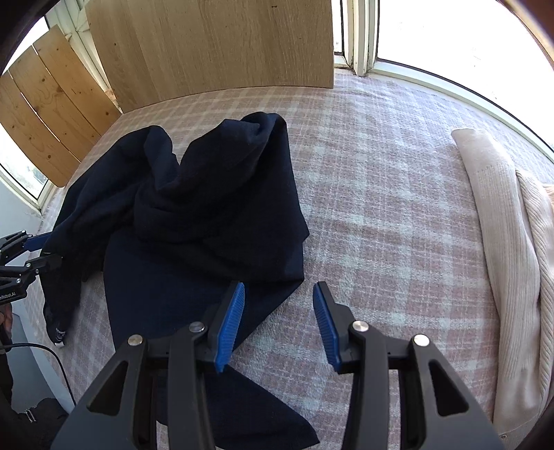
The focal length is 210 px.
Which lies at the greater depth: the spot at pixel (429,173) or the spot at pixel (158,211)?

spot at pixel (429,173)

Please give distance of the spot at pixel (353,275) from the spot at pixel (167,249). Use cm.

15.2

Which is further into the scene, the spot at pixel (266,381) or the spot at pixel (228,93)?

spot at pixel (228,93)

